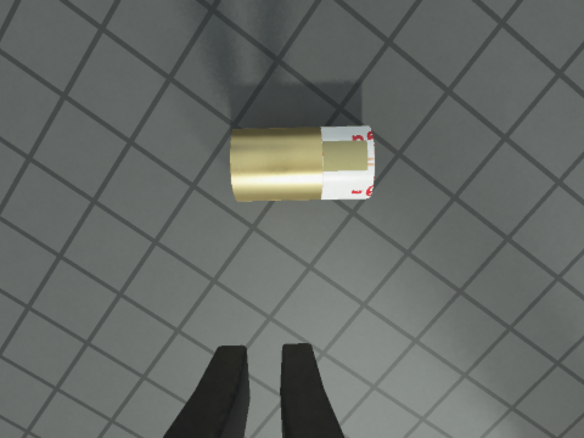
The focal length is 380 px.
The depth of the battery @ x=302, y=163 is 160 millimetres.
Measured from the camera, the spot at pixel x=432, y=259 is 203 millimetres away.
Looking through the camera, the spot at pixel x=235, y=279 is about 208 millimetres away.
